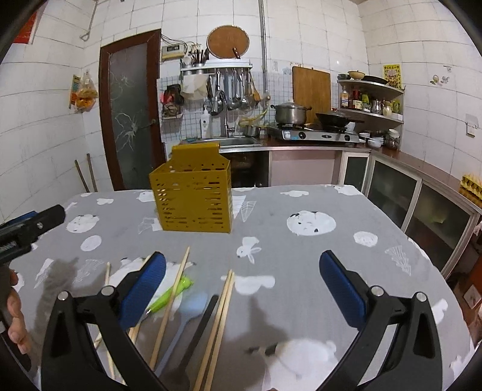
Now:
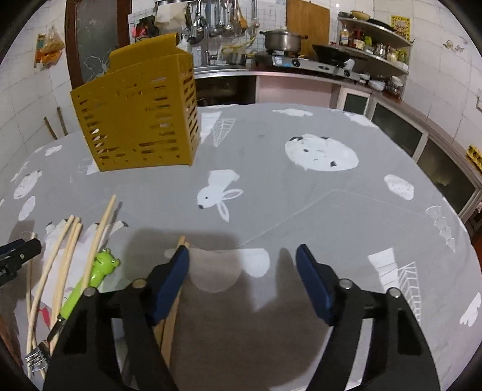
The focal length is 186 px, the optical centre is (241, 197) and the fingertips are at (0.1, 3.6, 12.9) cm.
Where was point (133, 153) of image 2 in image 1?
[192, 222]
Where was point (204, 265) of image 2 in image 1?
[242, 282]
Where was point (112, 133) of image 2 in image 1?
[179, 208]
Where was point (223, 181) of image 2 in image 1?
[250, 243]
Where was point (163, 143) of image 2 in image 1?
[214, 219]
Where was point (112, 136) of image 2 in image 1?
[179, 210]
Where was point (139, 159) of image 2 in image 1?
[196, 226]
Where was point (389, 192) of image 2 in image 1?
[356, 243]
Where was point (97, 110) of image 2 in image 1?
[170, 192]
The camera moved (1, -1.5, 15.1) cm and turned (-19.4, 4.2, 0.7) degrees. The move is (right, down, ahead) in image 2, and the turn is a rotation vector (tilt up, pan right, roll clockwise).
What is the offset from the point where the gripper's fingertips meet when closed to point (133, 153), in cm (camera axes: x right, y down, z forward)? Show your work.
In image 1: (192, 222)
Lens distortion: too large to triangulate
Depth ≈ 19.7 cm
Right of the camera ≈ -13.4 cm
Down from the camera ≈ -5.5 cm
Offset = (right, down, depth) − fingertips = (-13.4, -5.5, 19.7) − (0.1, 3.6, 12.9) = (-13.5, -9.1, 6.8) cm
Would the fingertips close on that exact spot? no
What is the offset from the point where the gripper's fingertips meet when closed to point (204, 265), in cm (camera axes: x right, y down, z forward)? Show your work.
In image 1: (242, 282)
Lens distortion: too large to triangulate
Depth ≈ 12.8 cm
Right of the camera ≈ -2.7 cm
Down from the camera ≈ 5.0 cm
Offset = (right, down, depth) − fingertips = (-2.7, 5.0, 12.8) − (0.1, 3.6, 12.9) = (-2.8, 1.4, -0.1) cm
Would the fingertips close on that exact spot? maybe
